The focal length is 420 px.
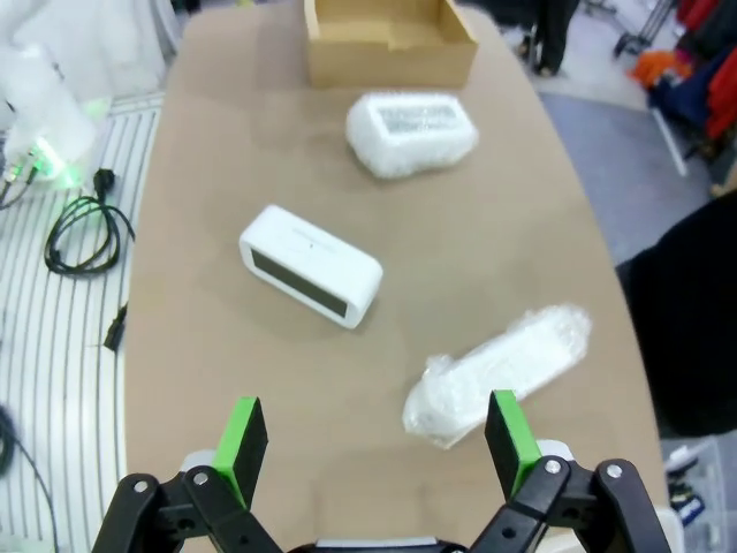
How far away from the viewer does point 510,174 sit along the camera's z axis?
0.537 m

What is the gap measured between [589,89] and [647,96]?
0.632 meters

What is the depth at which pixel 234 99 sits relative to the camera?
546mm

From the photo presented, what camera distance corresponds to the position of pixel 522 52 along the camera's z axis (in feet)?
7.199

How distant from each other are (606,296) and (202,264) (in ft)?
1.598

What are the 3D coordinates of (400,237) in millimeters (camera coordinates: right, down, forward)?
(36, -54, 477)

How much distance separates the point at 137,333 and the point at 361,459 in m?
0.265

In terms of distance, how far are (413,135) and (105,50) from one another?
5.487 ft

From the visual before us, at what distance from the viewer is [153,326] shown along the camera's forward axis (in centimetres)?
40.5

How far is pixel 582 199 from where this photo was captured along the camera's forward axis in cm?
53.5

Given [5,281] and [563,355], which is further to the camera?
[5,281]

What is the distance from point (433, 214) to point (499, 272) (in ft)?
0.340

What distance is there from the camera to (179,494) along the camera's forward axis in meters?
0.097

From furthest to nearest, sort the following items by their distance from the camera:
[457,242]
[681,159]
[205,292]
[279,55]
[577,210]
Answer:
[681,159], [279,55], [577,210], [457,242], [205,292]

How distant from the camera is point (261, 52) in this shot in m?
0.595

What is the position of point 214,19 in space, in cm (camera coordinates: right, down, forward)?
(-28.5, -49.3, 63.3)

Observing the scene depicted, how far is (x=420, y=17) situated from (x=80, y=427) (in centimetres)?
86.4

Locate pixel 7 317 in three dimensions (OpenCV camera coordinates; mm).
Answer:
(-595, 53, 506)

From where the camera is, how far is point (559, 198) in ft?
1.740

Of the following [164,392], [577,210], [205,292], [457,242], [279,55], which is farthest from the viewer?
[279,55]

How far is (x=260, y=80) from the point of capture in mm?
566

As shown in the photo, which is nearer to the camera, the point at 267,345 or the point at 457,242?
the point at 267,345

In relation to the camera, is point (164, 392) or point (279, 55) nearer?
point (164, 392)
